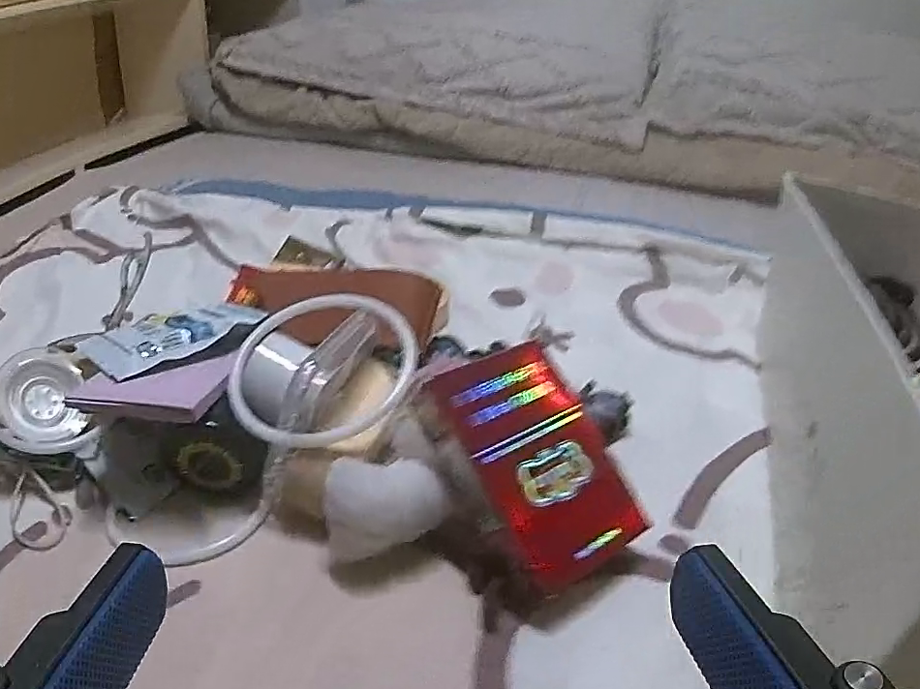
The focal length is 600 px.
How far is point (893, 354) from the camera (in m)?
0.129
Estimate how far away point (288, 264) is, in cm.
33.7
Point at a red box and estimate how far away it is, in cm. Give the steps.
Pixel: (537, 473)
Edge pixels: (469, 363), (596, 568)
Span in pixels = sqrt((596 - 469)**2 + (568 - 363)**2) = 241 px
Physical span ~ 8.5 cm
Distance from the camera = focal length * physical span / span in pixels = 600 * 8.5 / 241 = 21.2 cm
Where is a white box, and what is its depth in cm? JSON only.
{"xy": [892, 574], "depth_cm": 10.6}
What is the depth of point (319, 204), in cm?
54.7
